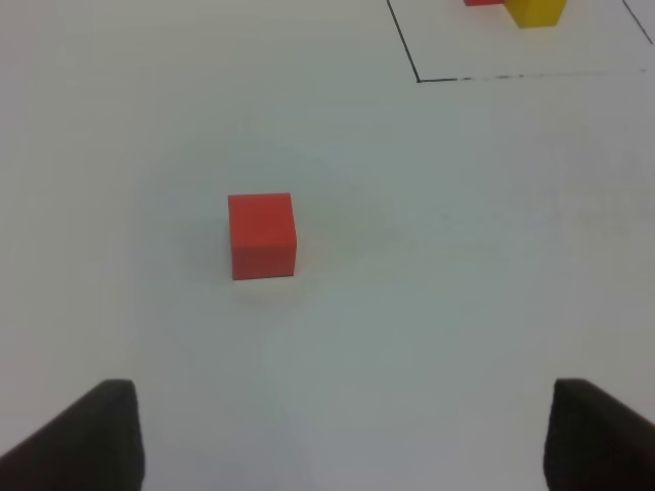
Please tell me the depth of the spot at pixel (158,71) as seen from the camera. (in cm) No need to be exact.
=> Close to 49 cm.
is the red cube located at (262,235) further away than 26 cm from cam
=> yes
Depth estimate for the template located at (471,51), please. (in cm) No need to be exact.
=> I'd estimate 53 cm.
Check which of the spot at pixel (140,330) and the spot at pixel (495,239) is farther from the camera.
=> The spot at pixel (495,239).
